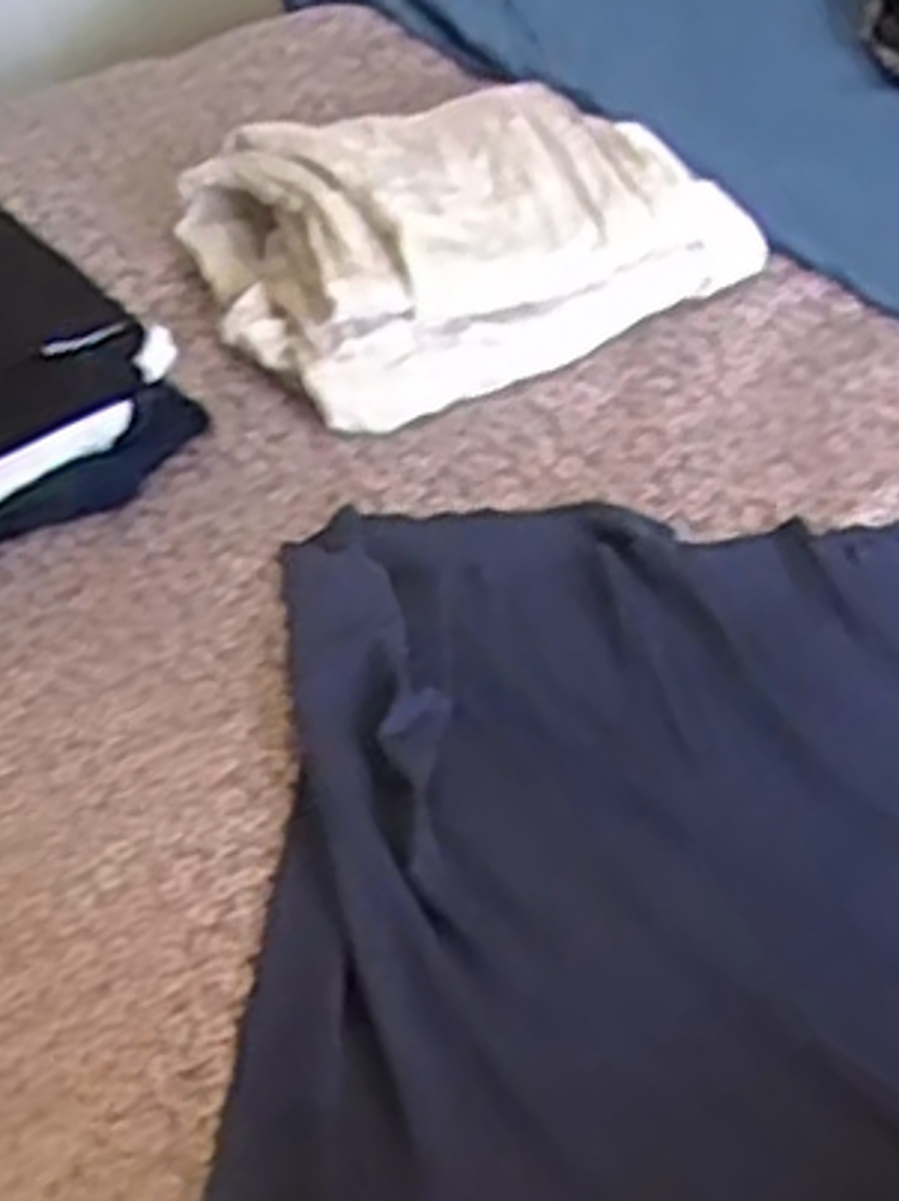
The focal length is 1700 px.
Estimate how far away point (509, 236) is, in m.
0.913
